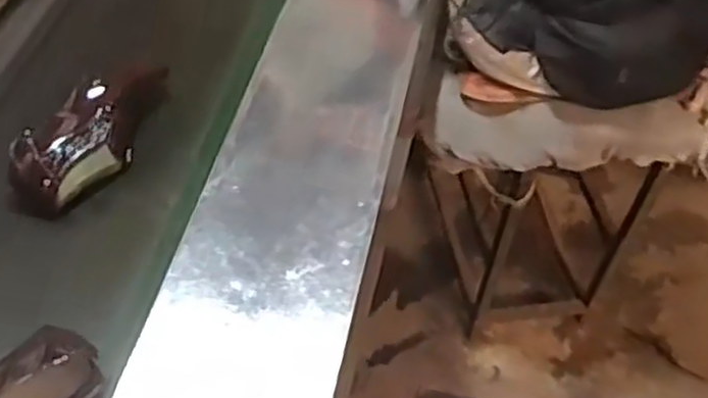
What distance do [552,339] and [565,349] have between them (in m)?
0.039

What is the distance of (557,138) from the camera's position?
130.8 cm

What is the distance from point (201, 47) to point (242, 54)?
0.079m

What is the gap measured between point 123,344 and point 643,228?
5.388 ft

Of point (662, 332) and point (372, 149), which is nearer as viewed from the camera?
point (372, 149)

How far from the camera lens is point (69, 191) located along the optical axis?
3.804 feet

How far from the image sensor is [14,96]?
4.749 ft

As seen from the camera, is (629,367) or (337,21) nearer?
(337,21)

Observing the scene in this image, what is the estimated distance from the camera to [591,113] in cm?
127.3

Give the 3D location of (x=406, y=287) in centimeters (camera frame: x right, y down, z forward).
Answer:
(14.0, 24.0, 211.7)

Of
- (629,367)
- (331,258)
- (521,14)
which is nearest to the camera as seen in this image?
(331,258)

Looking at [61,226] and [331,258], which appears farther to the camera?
[61,226]

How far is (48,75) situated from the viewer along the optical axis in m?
1.468

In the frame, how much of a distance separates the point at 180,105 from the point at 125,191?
182 mm

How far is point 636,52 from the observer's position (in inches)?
44.63

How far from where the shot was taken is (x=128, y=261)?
1064mm

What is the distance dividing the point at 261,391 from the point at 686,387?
1.376 metres

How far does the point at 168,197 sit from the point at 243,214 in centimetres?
16.9

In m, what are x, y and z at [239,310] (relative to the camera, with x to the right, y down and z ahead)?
(-0.139, 0.135, 0.930)

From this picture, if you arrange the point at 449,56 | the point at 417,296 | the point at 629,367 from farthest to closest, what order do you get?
the point at 417,296, the point at 629,367, the point at 449,56

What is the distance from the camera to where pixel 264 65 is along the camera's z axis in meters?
1.284

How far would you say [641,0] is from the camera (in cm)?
108.8

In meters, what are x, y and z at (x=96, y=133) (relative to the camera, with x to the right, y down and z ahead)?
(-0.400, -0.101, 1.202)
